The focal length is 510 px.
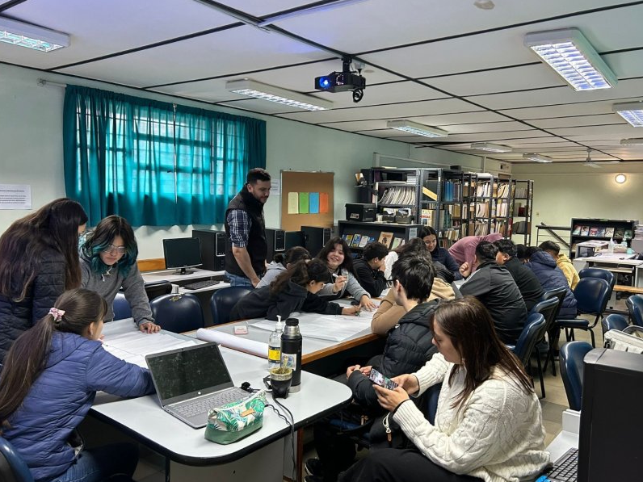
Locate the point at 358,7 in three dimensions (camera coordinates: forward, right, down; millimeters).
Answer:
(2632, 188, -1190)

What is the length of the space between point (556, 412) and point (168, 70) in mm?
4105

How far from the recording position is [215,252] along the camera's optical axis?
17.9 feet

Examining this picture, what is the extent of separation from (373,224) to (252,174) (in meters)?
3.47

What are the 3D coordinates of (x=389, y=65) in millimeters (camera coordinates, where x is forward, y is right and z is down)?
(3826, 507, -1301)

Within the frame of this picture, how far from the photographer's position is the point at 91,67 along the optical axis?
4150 mm

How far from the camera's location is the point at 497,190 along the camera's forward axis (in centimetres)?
994

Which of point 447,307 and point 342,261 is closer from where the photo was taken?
point 447,307

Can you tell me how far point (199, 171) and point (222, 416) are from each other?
4.32 meters

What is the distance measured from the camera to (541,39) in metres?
2.93

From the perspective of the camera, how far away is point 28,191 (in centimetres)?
439

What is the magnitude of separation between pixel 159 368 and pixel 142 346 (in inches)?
24.7

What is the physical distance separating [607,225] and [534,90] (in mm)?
6246

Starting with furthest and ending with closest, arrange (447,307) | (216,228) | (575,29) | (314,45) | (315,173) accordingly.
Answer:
(315,173) → (216,228) → (314,45) → (575,29) → (447,307)

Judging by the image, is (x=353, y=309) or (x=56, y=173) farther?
(x=56, y=173)

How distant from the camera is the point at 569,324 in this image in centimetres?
487

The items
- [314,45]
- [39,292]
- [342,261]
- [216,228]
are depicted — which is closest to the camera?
[39,292]

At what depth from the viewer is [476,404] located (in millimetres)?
1703

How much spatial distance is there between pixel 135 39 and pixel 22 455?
261 cm

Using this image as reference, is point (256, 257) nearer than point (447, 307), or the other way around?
point (447, 307)

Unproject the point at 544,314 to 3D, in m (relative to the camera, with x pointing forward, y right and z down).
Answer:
(3.87, 1.69, 0.56)

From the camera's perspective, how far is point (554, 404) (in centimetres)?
412

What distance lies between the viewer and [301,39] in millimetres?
3218
